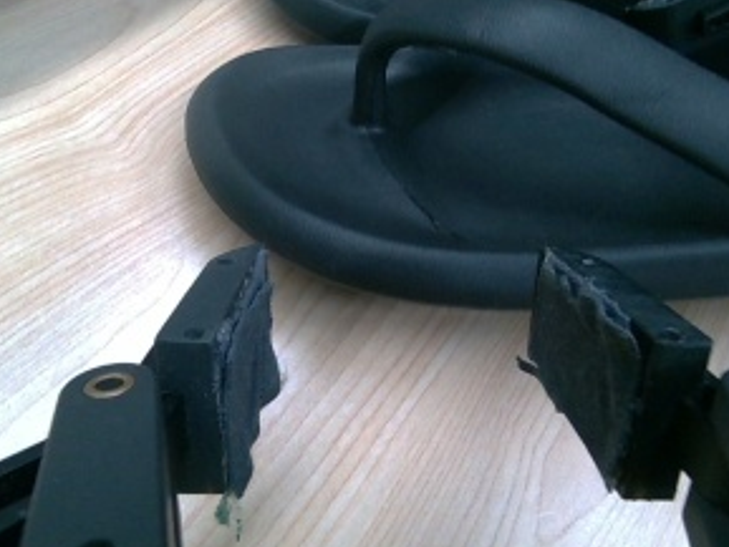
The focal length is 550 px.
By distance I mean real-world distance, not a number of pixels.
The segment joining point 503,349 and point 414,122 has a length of 8.1 cm.
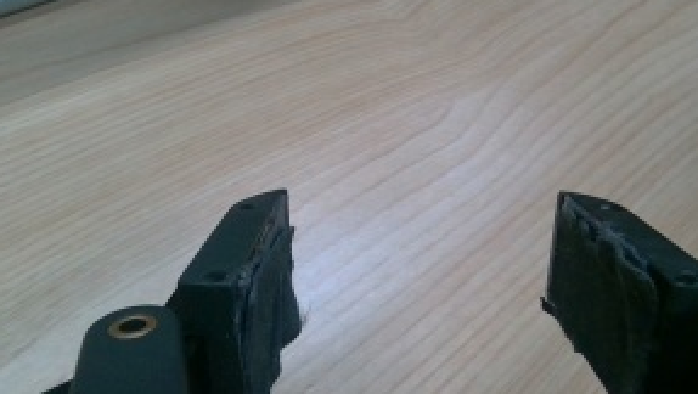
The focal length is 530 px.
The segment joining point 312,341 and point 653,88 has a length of 20.2 cm.
